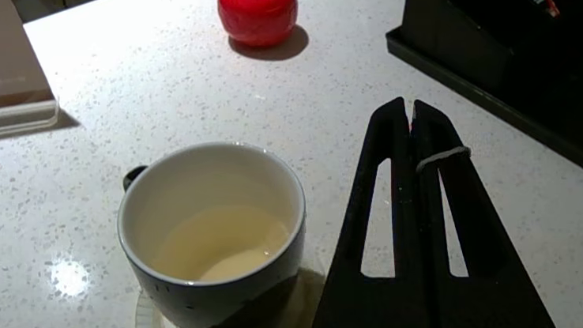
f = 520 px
- how far is pixel (528, 178) from pixel (383, 85) in real life
Give it in cm. Leave out the unit.
= 15.8
- how far is pixel (258, 269) from pixel (204, 97) in real life
Give it in cm. Leave out the unit.
= 25.9
- how far is pixel (543, 155) from pixel (130, 146) in real life
Give it in cm. Leave out the unit.
= 34.3
- From the camera's point of view, which is nearer: pixel (167, 43) or pixel (258, 269)?
= pixel (258, 269)
